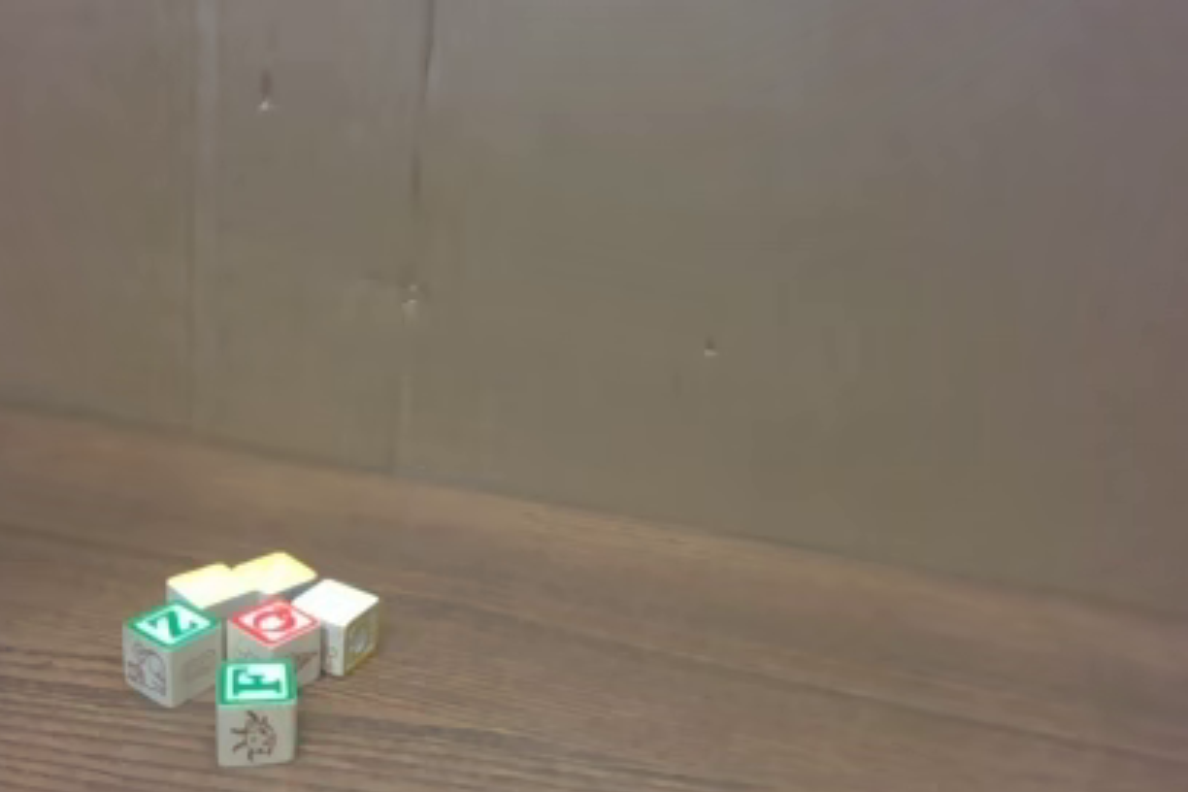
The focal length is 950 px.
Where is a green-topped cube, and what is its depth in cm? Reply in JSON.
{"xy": [173, 636], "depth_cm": 40.2}
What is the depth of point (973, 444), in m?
0.607
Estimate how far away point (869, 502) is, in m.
0.632
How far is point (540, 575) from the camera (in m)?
0.562
